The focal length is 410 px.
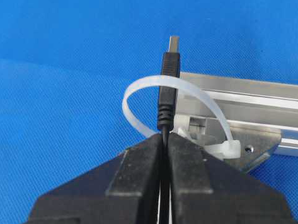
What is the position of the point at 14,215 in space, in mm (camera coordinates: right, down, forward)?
(-66, 51, 202)

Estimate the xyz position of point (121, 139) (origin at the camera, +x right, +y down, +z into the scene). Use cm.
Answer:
(-1.5, 1.5, 22.2)

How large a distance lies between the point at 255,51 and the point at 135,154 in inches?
6.01

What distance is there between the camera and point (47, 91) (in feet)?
0.785

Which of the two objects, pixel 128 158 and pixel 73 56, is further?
pixel 73 56

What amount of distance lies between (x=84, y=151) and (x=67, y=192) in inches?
5.02

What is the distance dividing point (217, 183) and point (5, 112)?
0.167 m

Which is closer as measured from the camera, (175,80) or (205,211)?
(205,211)

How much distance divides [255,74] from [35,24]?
0.464 ft

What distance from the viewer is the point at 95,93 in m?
0.238

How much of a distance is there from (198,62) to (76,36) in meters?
0.078

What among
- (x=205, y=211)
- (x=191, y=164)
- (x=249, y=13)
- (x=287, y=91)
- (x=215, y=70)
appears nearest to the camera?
(x=205, y=211)

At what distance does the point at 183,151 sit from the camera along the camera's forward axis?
4.92 inches

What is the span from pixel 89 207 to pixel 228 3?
0.218 meters

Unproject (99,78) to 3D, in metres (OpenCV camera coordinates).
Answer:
(-0.029, -0.020, 0.243)

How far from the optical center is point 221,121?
0.160 meters

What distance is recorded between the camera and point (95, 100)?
235 millimetres

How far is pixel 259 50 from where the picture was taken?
0.824 ft

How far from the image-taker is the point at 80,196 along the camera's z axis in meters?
0.091

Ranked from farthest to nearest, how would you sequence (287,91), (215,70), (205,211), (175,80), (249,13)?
(249,13), (215,70), (287,91), (175,80), (205,211)

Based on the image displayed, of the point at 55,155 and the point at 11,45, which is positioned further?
the point at 11,45

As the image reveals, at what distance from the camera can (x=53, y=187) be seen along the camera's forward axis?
8.22 inches

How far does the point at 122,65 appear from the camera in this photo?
0.813ft
